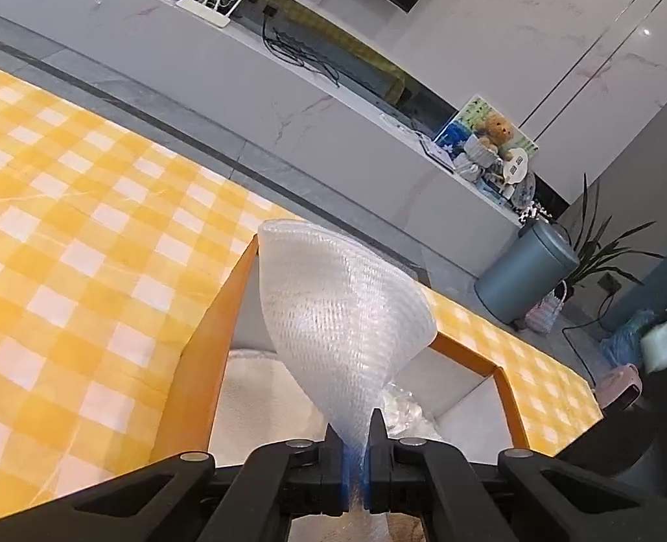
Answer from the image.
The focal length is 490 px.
Operator: Tell me the distance between point <541, 174> and point <203, 96>. Answer in metres. Leave out the unit.
Robot: 1.43
Operator: How far into the scene is point <203, 96>, counting from the camera? Answer in metres. Leave out the unit.
Robot: 1.54
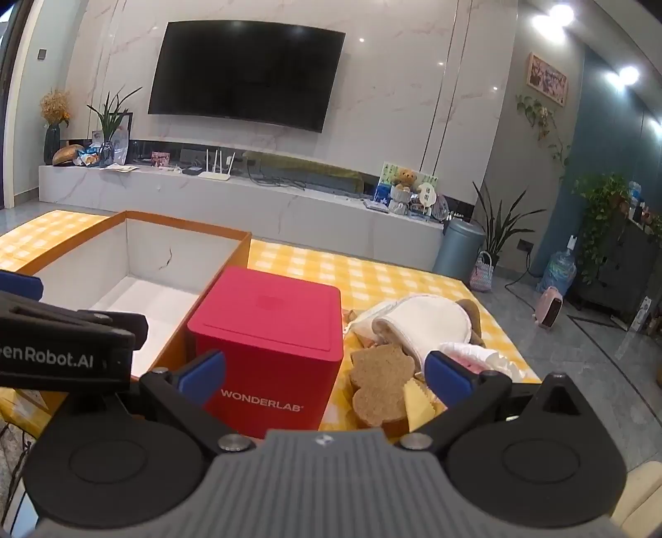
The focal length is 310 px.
Operator: Tell me the distance between point <516, 106> and point <300, 142>. Answer in metres. Leave out the unit.
Robot: 1.58
Operator: How far into the scene is point <532, 271>, counting from the camera? Answer in metres. Leave out the unit.
Robot: 2.18
